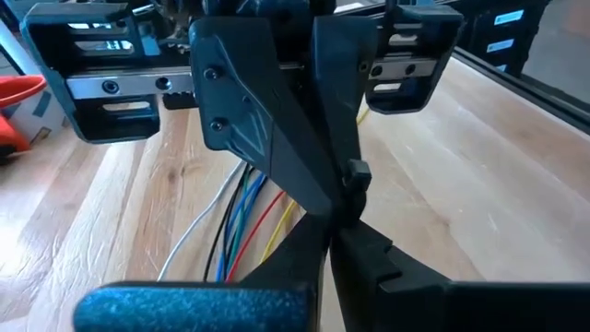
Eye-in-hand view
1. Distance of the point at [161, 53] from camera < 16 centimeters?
Yes.
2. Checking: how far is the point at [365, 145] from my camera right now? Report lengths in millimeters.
From where the picture was taken, the point at [365, 145] is about 257 millimeters away.
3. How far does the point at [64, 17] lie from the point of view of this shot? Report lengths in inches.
Along the camera's viewing axis, the point at [64, 17] is 3.9 inches out.
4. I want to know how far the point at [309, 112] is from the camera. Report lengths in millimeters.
From where the picture was taken, the point at [309, 112] is about 116 millimeters away.
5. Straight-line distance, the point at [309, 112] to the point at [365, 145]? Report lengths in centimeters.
The actual distance between the point at [309, 112] and the point at [365, 145] is close to 15.1 centimeters.
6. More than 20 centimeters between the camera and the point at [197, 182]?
Yes.
